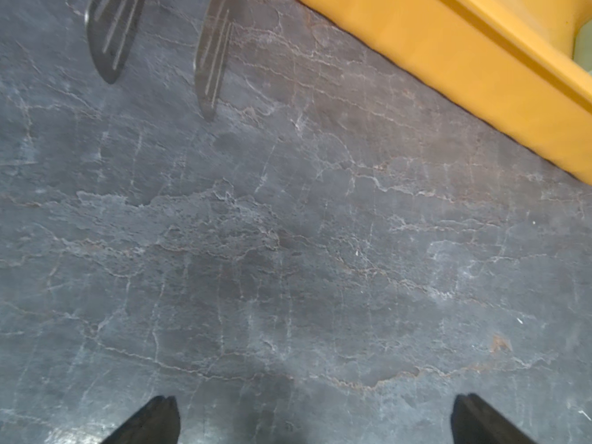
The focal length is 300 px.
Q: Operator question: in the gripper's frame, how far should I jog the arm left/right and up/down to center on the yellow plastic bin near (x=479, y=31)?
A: 81 mm right, then 108 mm up
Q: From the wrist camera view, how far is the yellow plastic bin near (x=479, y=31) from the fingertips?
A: 172 mm
